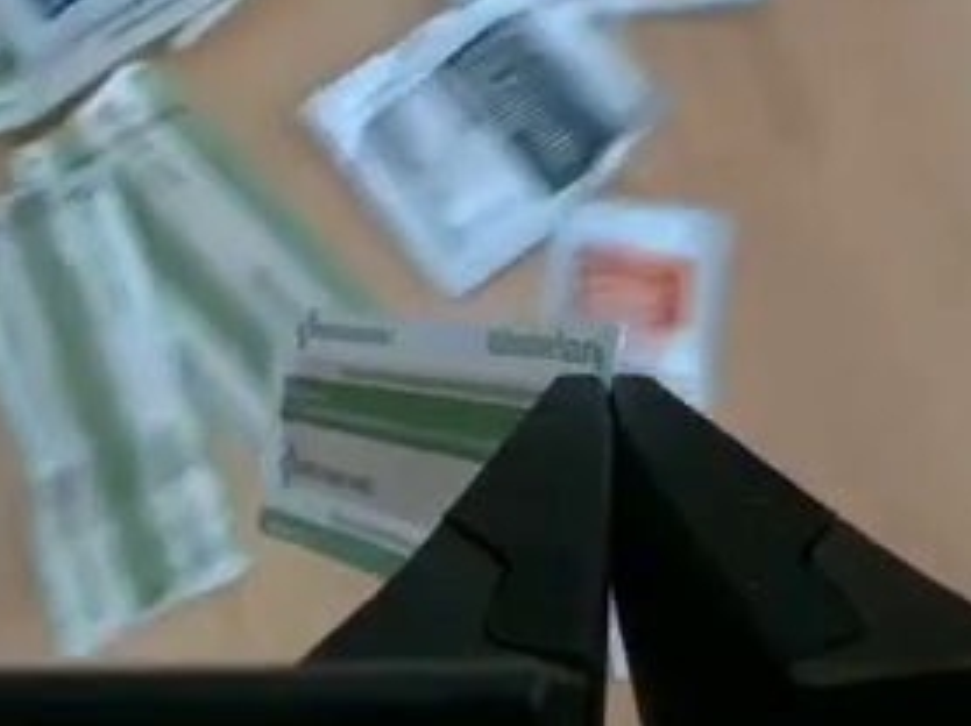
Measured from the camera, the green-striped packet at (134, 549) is 19.7 centimetres away.
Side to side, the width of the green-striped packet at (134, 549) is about 3.2 centimetres.
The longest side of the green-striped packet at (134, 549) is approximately 8.5 centimetres.
